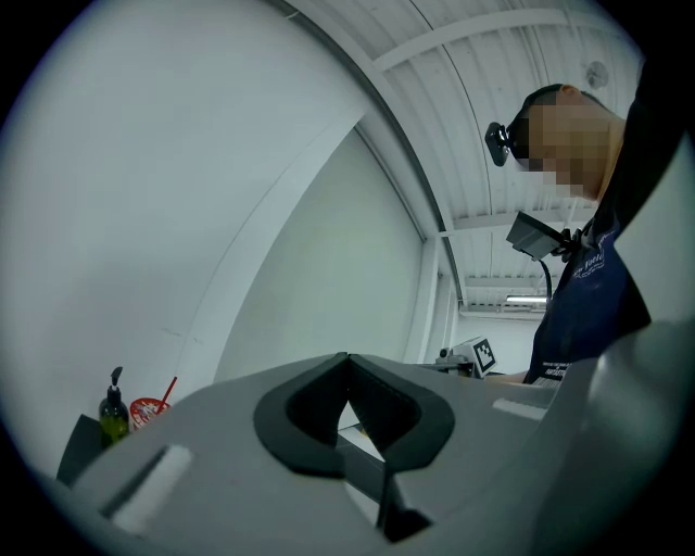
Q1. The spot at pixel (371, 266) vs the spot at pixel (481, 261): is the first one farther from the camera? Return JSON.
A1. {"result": false}

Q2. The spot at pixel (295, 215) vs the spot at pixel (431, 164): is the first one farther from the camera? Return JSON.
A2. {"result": false}

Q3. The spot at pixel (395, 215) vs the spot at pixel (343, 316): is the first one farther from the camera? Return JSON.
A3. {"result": true}

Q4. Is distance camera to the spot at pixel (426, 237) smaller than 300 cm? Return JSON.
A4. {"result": true}

